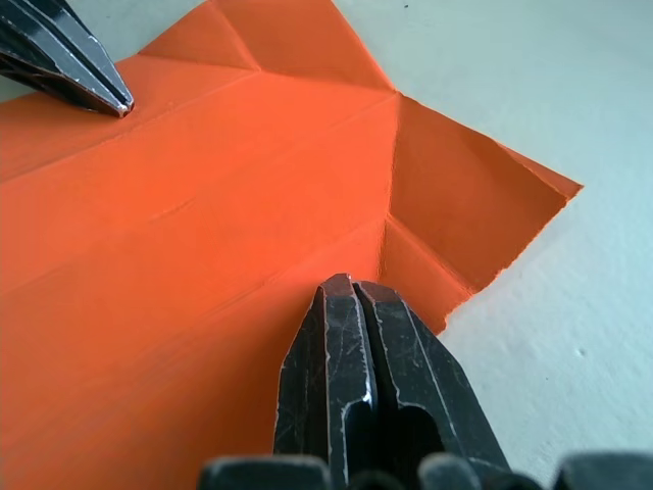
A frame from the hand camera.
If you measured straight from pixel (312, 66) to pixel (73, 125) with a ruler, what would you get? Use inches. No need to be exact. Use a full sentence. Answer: The distance separating pixel (312, 66) and pixel (73, 125) is roughly 3 inches.
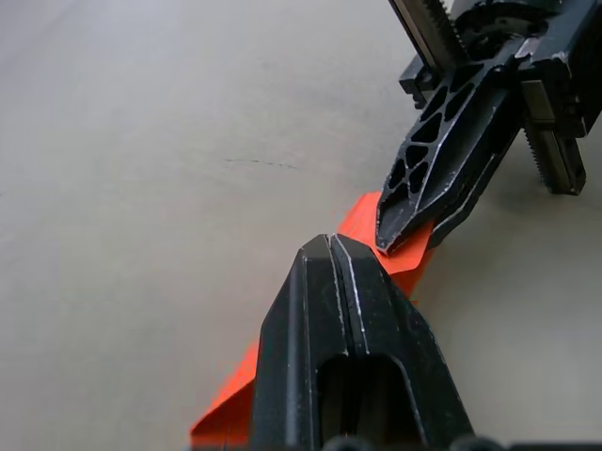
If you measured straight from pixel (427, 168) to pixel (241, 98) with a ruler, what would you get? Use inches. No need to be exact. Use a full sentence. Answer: The distance separating pixel (427, 168) and pixel (241, 98) is roughly 5 inches.
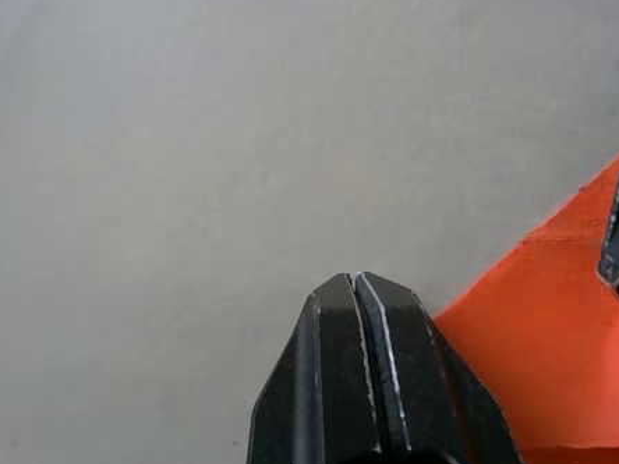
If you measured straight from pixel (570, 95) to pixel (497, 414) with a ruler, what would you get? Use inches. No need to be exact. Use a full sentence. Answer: The distance separating pixel (570, 95) and pixel (497, 414) is roughly 3 inches.
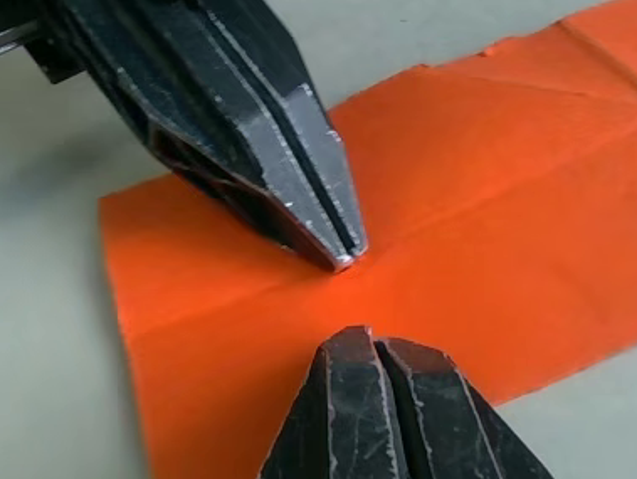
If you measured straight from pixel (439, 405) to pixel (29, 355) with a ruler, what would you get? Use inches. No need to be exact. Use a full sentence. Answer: The distance separating pixel (439, 405) and pixel (29, 355) is roughly 3 inches.
